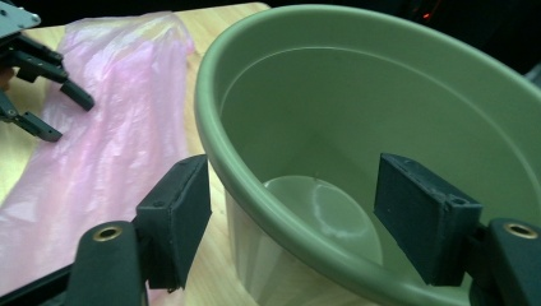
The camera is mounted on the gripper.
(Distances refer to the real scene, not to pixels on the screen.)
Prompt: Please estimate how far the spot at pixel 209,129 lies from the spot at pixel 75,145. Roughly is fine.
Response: Roughly 28 cm in a straight line.

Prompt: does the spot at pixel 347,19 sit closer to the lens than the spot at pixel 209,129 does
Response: nope

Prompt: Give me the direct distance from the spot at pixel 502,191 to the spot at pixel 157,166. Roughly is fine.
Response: Just about 32 cm.

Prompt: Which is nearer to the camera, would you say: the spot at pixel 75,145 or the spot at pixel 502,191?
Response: the spot at pixel 502,191

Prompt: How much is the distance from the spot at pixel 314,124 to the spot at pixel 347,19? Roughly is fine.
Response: Straight line: 9 cm.

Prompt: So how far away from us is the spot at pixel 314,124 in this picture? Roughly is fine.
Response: Around 26 cm.

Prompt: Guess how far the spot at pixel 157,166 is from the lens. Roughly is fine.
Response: Roughly 32 cm from the viewpoint.

